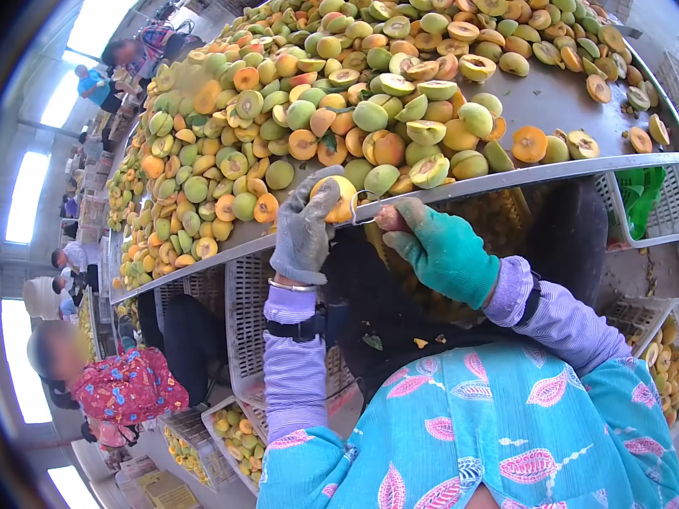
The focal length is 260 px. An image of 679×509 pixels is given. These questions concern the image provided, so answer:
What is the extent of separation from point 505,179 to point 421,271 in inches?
7.56

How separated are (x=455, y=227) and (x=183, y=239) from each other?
60.3cm

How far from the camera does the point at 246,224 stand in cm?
55.8

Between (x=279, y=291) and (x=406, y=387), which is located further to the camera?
(x=279, y=291)

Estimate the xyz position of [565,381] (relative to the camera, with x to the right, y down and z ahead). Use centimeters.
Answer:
(22.2, 12.9, 16.3)

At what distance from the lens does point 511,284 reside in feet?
0.70

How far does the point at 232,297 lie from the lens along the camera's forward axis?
73.6 cm

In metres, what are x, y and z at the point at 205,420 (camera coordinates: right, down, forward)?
(-0.556, 0.636, 0.775)

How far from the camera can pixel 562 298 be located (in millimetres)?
200

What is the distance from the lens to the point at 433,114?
1.125 ft

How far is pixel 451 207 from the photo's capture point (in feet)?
1.83

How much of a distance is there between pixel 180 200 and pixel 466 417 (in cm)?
72.1

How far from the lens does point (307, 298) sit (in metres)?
0.33

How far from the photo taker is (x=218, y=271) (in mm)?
989

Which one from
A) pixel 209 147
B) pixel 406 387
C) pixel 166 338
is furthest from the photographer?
pixel 166 338

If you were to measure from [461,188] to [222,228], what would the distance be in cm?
49.9

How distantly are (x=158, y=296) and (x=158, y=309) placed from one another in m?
0.06

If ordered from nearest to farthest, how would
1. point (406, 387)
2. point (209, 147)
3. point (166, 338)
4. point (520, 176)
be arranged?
point (406, 387) → point (520, 176) → point (209, 147) → point (166, 338)

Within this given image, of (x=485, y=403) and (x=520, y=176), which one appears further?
(x=520, y=176)

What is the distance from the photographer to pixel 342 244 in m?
0.46

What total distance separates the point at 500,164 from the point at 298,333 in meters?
0.36

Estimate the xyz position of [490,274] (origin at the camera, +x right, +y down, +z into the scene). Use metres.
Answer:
(0.147, 0.019, 0.224)
